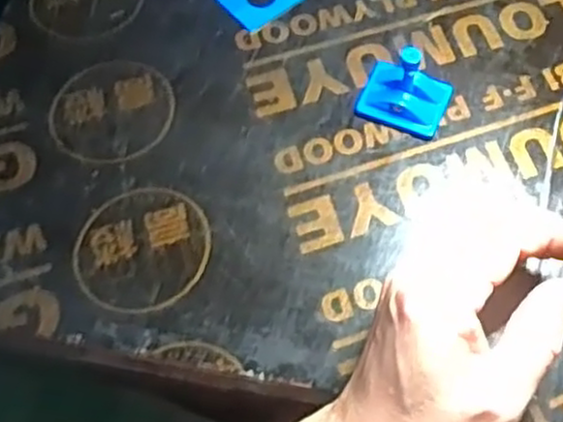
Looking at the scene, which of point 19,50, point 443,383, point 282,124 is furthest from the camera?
point 19,50

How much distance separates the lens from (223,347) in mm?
340

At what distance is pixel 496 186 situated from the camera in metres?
0.353

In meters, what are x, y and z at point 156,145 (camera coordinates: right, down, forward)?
(-0.063, -0.035, 0.388)

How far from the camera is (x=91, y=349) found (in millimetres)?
353

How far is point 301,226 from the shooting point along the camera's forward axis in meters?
0.358

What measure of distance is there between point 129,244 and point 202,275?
39mm

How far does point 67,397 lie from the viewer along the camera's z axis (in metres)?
1.132

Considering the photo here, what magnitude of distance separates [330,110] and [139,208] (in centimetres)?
10.8

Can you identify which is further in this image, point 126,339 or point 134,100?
point 134,100

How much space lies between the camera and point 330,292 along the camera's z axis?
0.341 meters

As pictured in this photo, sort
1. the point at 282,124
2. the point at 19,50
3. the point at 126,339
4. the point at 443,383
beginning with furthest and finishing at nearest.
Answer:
1. the point at 19,50
2. the point at 282,124
3. the point at 126,339
4. the point at 443,383

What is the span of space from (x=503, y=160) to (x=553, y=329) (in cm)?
12.1

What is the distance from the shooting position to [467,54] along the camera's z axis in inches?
15.24

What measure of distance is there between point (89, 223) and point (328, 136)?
12.4 centimetres

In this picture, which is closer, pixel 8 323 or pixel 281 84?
pixel 8 323

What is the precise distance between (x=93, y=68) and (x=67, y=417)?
2.725 feet

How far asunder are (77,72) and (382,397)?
25.2 cm

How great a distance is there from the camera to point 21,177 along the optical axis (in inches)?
15.19

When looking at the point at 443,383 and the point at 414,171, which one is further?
the point at 414,171

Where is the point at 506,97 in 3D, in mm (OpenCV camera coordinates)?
(123, -62, 374)

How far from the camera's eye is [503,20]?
1.295ft

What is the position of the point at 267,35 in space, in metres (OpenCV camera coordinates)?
(-0.007, -0.100, 0.407)
